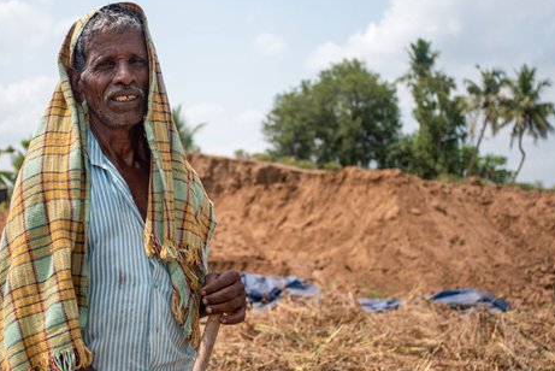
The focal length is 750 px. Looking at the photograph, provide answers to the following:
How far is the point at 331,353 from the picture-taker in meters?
5.19

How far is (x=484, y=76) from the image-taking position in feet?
116

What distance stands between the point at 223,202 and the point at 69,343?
619 inches

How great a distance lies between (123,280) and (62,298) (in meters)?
0.15

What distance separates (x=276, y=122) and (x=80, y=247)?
3669cm

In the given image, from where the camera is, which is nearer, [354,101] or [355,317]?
[355,317]

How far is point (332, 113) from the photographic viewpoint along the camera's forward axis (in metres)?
36.6

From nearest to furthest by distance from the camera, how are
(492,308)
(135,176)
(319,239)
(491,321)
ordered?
(135,176) < (491,321) < (492,308) < (319,239)

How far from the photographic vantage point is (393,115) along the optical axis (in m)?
36.4

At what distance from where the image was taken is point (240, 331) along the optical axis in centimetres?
578

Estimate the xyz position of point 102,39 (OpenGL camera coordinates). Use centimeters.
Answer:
(-39, 33, -166)

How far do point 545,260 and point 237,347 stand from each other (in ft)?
27.4

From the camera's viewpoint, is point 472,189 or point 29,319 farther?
point 472,189

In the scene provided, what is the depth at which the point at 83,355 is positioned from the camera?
143 centimetres

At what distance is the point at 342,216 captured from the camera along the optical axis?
14914 mm

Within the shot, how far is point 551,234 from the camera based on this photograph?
1298cm

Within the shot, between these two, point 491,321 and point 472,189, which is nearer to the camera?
point 491,321

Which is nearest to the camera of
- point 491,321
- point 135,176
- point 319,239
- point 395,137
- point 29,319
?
point 29,319

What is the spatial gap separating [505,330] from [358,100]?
3115 centimetres

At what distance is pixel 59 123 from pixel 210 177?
1610cm

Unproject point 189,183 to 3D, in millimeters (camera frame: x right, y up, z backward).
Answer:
(-210, 4, -1786)

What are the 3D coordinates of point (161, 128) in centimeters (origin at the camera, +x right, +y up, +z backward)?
(-26, 13, -169)

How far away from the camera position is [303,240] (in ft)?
48.7
